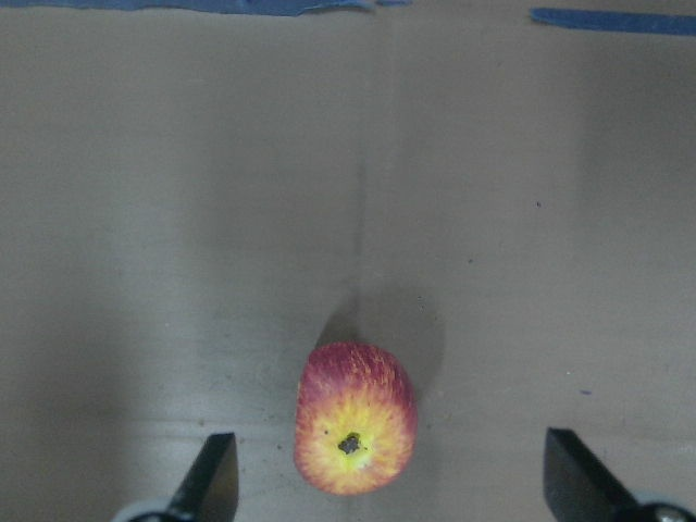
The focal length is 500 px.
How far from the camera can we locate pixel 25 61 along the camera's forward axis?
0.871 ft

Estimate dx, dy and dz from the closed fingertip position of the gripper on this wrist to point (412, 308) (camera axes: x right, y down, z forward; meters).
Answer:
(0.022, -0.031, 0.124)

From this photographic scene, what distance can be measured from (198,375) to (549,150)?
0.233 metres

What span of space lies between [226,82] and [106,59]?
0.065 m

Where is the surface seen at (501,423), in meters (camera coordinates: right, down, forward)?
(0.086, 0.097, 0.292)

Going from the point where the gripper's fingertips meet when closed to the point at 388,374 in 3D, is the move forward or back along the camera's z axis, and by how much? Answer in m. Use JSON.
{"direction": "forward", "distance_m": 0.079}

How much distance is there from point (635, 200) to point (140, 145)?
272mm

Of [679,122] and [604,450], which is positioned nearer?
[679,122]

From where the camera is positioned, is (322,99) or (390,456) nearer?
(390,456)

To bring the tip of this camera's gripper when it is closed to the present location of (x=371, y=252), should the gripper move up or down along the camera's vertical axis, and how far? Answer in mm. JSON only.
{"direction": "up", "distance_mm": 63}

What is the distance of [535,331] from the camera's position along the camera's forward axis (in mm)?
285

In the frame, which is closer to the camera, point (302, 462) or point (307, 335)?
point (302, 462)

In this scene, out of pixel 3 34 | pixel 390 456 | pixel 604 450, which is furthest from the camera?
pixel 604 450

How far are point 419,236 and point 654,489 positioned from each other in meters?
0.208

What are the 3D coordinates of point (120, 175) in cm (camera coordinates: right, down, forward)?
(-12.8, -4.5, 27.3)

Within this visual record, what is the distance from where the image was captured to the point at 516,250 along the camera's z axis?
0.280 m

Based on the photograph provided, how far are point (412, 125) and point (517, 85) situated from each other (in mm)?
60

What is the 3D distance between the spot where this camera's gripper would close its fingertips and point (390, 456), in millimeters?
78

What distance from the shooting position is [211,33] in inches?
10.41

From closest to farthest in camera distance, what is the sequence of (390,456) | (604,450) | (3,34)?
1. (390,456)
2. (3,34)
3. (604,450)

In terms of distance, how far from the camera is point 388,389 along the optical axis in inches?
9.17

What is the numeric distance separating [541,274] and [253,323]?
0.164 metres

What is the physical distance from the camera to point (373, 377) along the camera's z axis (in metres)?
0.234

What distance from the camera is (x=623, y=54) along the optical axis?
0.267 meters

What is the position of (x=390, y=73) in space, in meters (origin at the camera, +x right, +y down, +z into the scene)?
(0.019, -0.098, 0.268)

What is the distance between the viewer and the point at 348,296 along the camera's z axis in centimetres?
28.2

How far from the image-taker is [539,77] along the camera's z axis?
26.9cm
